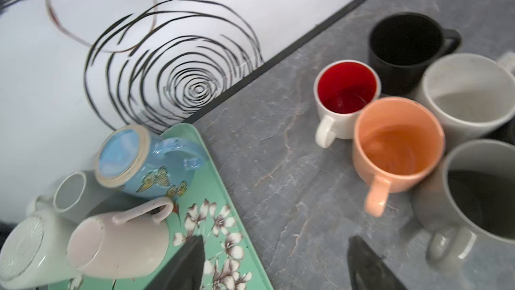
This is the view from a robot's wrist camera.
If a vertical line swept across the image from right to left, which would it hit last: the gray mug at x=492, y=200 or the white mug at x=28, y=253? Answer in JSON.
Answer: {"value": "the white mug"}
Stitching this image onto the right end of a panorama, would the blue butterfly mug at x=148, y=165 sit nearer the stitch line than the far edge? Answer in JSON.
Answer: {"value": "yes"}
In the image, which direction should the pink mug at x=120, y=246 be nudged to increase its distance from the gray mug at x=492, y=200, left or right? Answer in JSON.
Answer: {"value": "left"}
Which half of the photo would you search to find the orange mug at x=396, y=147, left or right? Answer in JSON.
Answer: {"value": "right"}
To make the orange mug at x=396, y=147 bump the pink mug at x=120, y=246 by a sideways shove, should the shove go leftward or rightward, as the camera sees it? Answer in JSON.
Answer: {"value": "leftward"}
